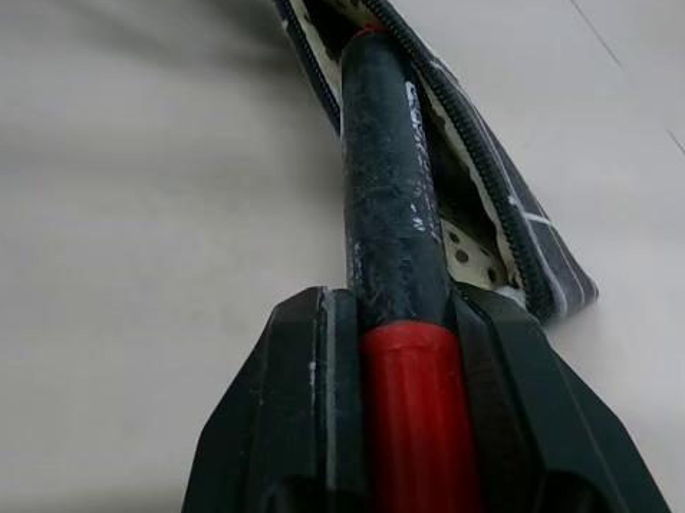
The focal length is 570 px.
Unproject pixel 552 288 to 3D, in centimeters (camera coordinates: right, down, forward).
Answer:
(4.8, 0.7, 13.2)

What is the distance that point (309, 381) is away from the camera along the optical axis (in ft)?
0.221

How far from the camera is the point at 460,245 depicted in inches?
5.54

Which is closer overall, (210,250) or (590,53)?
(210,250)

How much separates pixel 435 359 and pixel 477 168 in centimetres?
7.1

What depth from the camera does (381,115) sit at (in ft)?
0.419

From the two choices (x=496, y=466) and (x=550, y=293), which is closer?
(x=496, y=466)

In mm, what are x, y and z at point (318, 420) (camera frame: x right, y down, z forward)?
(-3, 18, 63)

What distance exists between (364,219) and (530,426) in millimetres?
57

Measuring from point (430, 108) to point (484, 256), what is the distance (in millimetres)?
40

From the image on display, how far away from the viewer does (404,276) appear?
93mm

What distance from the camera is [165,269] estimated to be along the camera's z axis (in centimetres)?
17.9

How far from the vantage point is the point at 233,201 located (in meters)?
0.199

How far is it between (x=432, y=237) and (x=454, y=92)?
0.055 metres

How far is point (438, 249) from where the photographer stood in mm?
102

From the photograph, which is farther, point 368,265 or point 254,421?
point 368,265

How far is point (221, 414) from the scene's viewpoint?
0.067 metres
